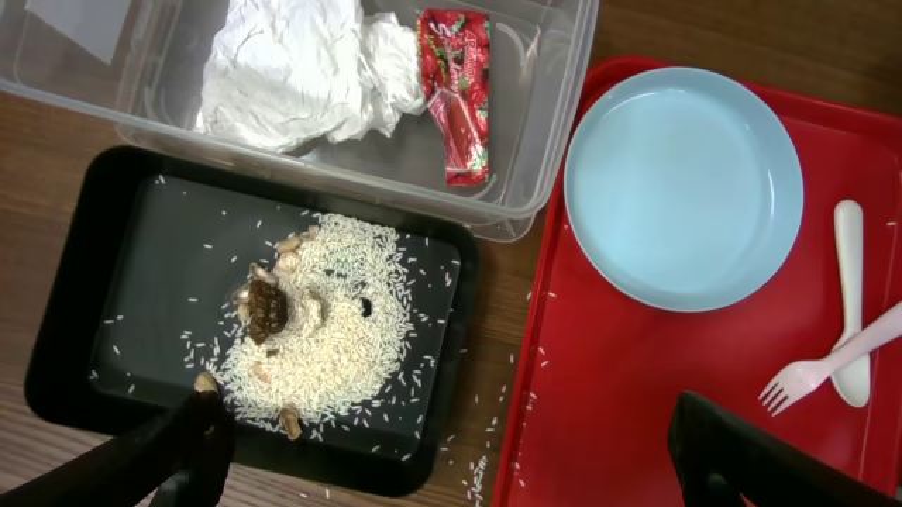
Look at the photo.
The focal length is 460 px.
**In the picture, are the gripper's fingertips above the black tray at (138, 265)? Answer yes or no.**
no

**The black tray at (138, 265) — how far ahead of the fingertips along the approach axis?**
0.225 m

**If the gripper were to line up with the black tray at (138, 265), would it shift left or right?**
left

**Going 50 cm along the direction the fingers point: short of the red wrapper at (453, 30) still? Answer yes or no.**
no

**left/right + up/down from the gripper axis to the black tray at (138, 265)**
0.231 m left; 0.082 m down

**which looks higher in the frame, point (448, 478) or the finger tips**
the finger tips

